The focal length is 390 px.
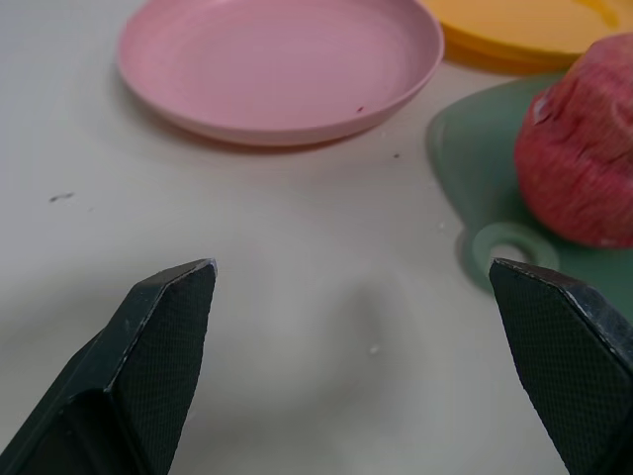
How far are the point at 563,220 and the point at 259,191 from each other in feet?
0.431

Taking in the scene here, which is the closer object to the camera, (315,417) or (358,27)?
(315,417)

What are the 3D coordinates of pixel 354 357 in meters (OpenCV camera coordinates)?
(0.014, 0.042, 0.139)

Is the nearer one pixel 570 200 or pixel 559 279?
pixel 559 279

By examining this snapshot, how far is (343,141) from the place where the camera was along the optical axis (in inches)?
8.38

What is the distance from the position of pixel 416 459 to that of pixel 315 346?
0.048m

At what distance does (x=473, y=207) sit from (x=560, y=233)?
37mm

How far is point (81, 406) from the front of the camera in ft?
0.180

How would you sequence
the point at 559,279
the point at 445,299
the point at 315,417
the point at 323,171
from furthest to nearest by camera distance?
the point at 323,171 > the point at 445,299 > the point at 315,417 > the point at 559,279

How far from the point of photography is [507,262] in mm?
94

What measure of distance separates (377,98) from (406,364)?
0.514 ft

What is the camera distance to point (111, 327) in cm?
6.5

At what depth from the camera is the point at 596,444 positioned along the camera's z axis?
0.063 m

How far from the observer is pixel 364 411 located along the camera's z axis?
127 mm

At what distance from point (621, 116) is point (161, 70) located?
0.230m

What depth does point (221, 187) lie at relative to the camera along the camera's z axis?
189 millimetres

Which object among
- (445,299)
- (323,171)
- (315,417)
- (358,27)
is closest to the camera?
(315,417)

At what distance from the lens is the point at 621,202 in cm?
13.5

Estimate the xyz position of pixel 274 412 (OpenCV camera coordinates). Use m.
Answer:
(-0.013, 0.055, 0.122)

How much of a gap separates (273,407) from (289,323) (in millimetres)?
31

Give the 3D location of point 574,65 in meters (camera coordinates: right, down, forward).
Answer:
(0.096, -0.065, 0.144)

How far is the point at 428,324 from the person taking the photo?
0.147 meters

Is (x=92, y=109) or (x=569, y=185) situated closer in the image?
(x=569, y=185)
